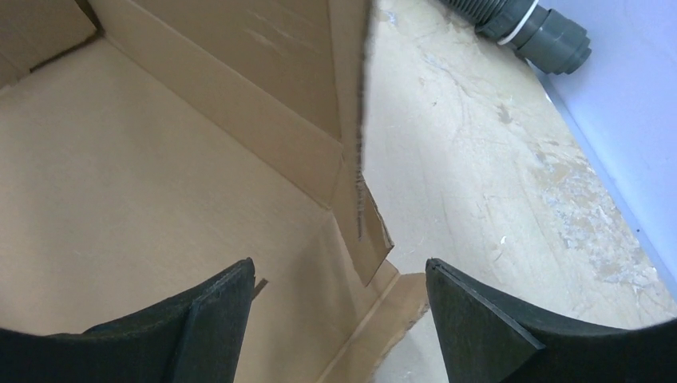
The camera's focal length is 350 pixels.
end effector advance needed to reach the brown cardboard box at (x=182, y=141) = 11.9 centimeters
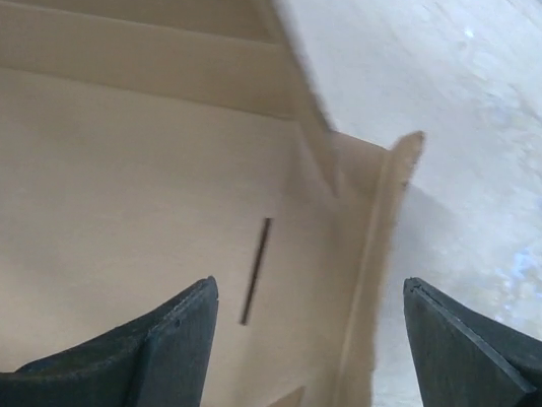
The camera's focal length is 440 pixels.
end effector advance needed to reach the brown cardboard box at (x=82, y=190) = 11.5 centimeters
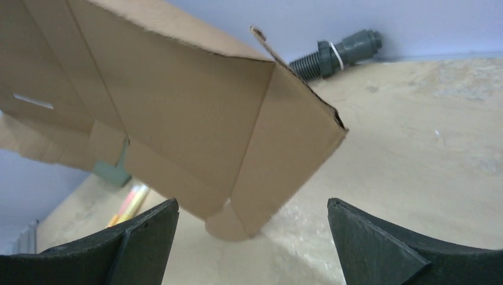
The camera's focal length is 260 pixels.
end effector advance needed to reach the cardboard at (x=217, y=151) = 9.9 centimeters
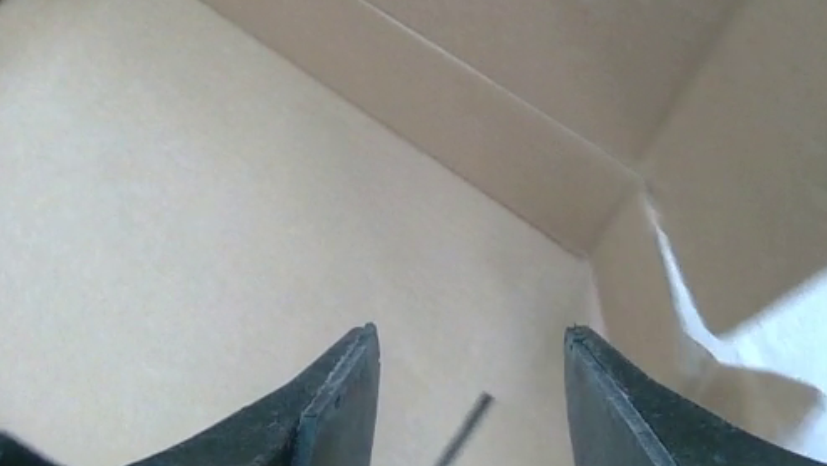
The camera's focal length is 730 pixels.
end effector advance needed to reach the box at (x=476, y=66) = 9.4 centimeters
